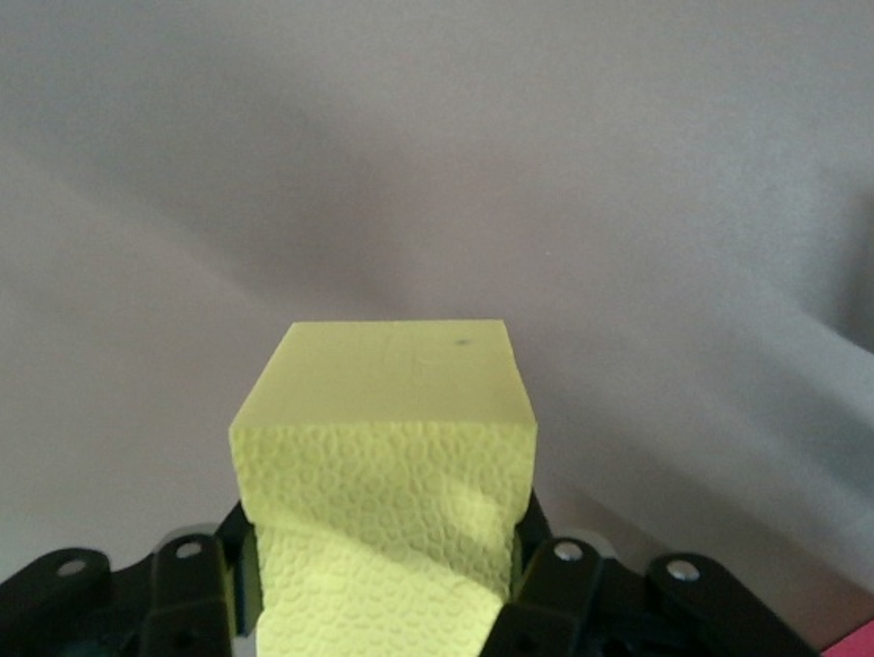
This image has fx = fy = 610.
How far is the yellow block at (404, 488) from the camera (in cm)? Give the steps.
Physical size ≈ 5.8 cm
Edges: (240, 488), (529, 488)
Size in pixels = 529 - 240 = 289 px
Distance from the camera = focal length · physical size / size in pixels = 610 · 5.8 / 289 = 12.2 cm
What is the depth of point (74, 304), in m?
0.30
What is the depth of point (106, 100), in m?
0.26
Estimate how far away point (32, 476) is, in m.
0.35
